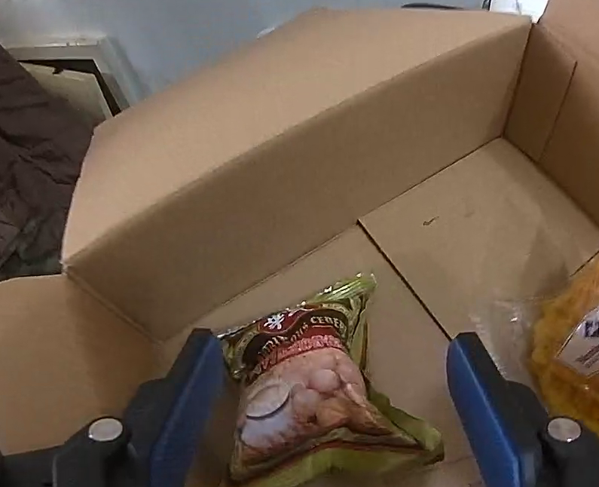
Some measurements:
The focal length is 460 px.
The depth at the green snack bag @ x=325, y=392 is 150 mm.
Along the camera's viewing axis, the spot at pixel x=415, y=383 is 194 mm out.
The depth of the open cardboard box @ x=301, y=114 is 168 mm.
The camera is separated from the spot at pixel x=566, y=280 by 204 mm.
Of the spot at pixel x=282, y=7 and the spot at pixel x=291, y=158, the shallower in depth is the spot at pixel x=291, y=158.
When the spot at pixel x=41, y=439 and the spot at pixel x=331, y=341 are compared by camera distance, the farther is the spot at pixel x=331, y=341.
The green snack bag @ x=325, y=392 lies at a distance from the open cardboard box @ x=301, y=114 of about 100 mm.
